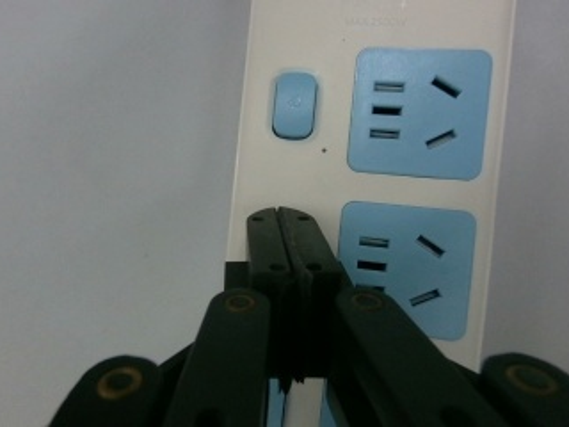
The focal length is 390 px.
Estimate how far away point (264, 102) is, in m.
0.111
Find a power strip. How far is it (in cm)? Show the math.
Position in the image: (368, 114)
Edges: (238, 159), (494, 184)
Span in pixels = sqrt((494 - 238)^2 + (184 - 159)^2) = 257 px
Physical span ≈ 6.8 cm
Depth = focal length * physical span / span in pixels = 390 * 6.8 / 257 = 10.3 cm
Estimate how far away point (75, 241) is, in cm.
15.3
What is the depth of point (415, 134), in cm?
10.3
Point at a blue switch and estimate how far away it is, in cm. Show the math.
Position in the image: (294, 105)
Edges: (292, 139), (296, 72)
Span in pixels = sqrt((296 - 292)^2 + (139 - 72)^2) = 67 px
Physical span ≈ 1.9 cm
Depth = focal length * physical span / span in pixels = 390 * 1.9 / 67 = 11.1 cm
